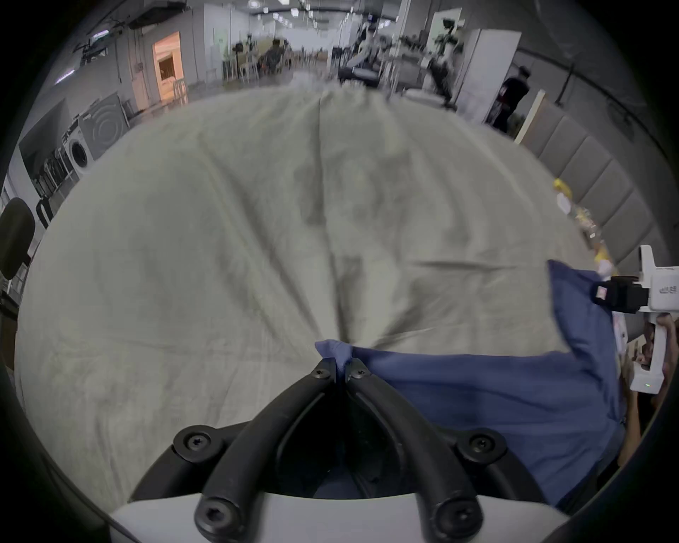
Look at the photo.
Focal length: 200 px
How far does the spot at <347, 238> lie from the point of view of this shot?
As far as I can tell, the spot at <347, 238> is 15.6 cm from the camera.
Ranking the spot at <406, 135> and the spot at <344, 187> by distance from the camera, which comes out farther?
Of the pair the spot at <406, 135> and the spot at <344, 187>, the one farther out is the spot at <406, 135>.
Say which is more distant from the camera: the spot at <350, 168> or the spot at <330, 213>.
Between the spot at <350, 168> and the spot at <330, 213>, the more distant from the lens is the spot at <350, 168>.
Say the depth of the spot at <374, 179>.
The camera sees the spot at <374, 179> at a depth of 19.9 cm.
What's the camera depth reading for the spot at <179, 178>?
Looking through the camera, the spot at <179, 178> is about 17.8 cm away.
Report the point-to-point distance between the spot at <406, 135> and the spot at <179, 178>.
A straight line from the spot at <406, 135> to the spot at <179, 178> would be 35.6 cm long.
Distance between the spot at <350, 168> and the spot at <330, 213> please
The actual distance between the spot at <350, 168> and the spot at <330, 213> is close to 7.8 cm.
